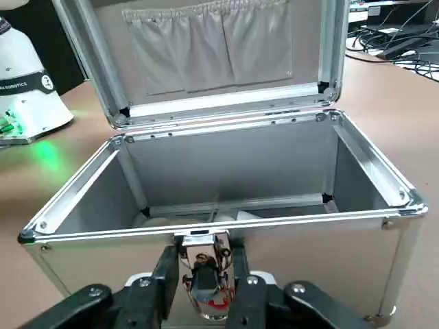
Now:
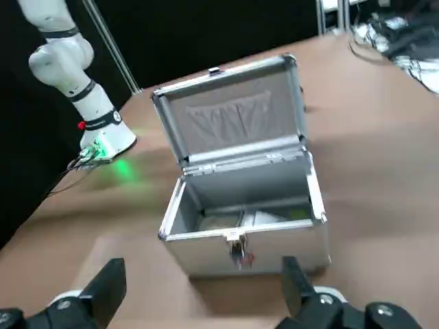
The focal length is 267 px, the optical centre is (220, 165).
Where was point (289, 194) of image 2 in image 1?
[293, 186]
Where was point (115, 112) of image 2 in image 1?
[45, 77]
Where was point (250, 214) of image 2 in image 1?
[226, 216]
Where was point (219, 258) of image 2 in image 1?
hidden
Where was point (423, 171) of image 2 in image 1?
out of view
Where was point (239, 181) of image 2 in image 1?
[214, 156]
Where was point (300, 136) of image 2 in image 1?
[322, 84]
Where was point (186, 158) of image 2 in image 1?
[124, 111]
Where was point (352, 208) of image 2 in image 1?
hidden
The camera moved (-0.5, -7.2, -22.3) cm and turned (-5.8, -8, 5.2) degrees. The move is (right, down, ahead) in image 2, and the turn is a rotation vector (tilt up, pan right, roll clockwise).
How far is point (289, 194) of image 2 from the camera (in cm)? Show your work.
Same point in image 1: (293, 186)
Lens distortion: small
Corrected for the turn = (293, 186) rotated by (5.8, 8, -5.2) degrees = (335, 151)
Shift in x = 335 − 289 = 46 px
Pixels from centre = 335 − 220 = 115 px
Depth = (focal length × move right − pixels from centre × move ahead) / shift = (267 × (-0.5) − 115 × (-22.3)) / 46 = (-133.5 − (-2564.5)) / 46 = 2431 / 46 = 52.8 cm
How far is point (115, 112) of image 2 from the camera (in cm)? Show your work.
Same point in image 1: (45, 77)
Lens distortion: small
Corrected for the turn = (45, 77) rotated by (5.8, 8, -5.2) degrees = (81, 68)
Shift in y = 68 − 112 = -44 px
Pixels from centre = 68 − 165 = -97 px
Depth = (focal length × move down − pixels from centre × move ahead) / shift = (267 × (-7.2) − (-97) × (-22.3)) / (-44) = (-1922.4 − 2163.1) / (-44) = -4085.5 / (-44) = 92.9 cm
